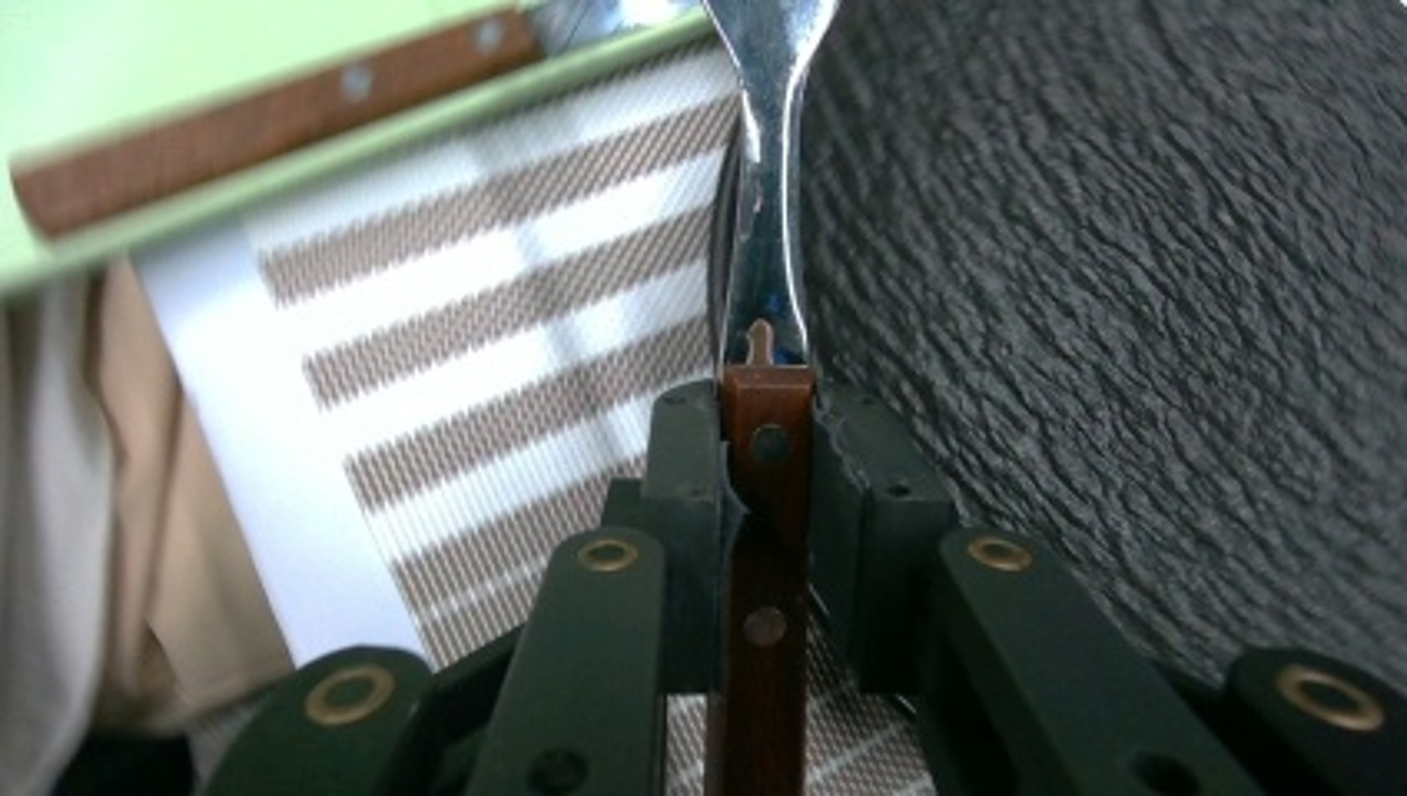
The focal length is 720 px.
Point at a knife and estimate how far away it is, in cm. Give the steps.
Location: (81, 187)
Endpoints: (344, 61), (364, 125)
Apparent size = √((364 - 344)² + (125 - 61)²) = 67 px
Actual size ≈ 1.3 cm
Distance = focal length · actual size / apparent size = 720 · 1.3 / 67 = 14.0 cm
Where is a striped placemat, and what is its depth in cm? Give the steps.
Location: (436, 323)
Endpoints: (229, 484), (701, 298)
Apparent size = √((701 - 229)² + (484 - 298)²) = 507 px
Actual size ≈ 10.1 cm
Distance = focal length · actual size / apparent size = 720 · 10.1 / 507 = 14.3 cm
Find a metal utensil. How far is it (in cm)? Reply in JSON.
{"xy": [764, 247], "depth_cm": 10.8}
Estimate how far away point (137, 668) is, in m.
0.240
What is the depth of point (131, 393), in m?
0.223
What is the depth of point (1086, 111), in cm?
17.1
